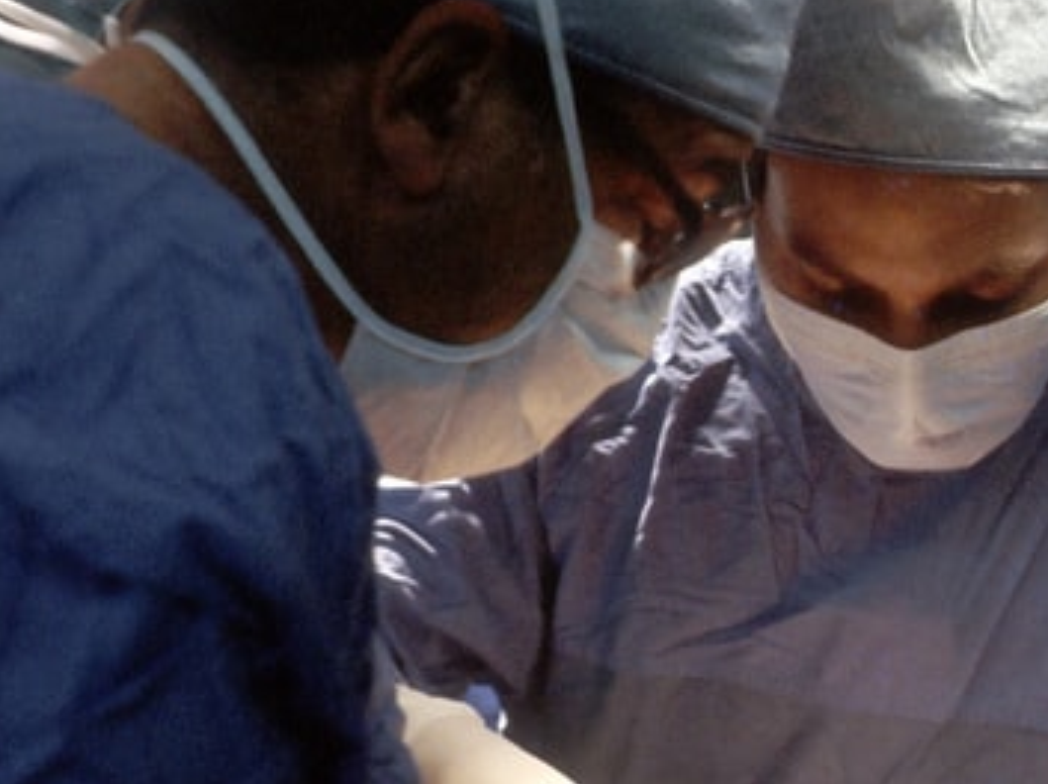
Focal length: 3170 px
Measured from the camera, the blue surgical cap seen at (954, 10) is 177 centimetres away.
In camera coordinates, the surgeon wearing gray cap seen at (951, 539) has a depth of 195 centimetres.
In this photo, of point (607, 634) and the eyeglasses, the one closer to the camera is the eyeglasses.
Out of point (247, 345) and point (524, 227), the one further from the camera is point (524, 227).
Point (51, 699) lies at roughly 109 centimetres from the camera.
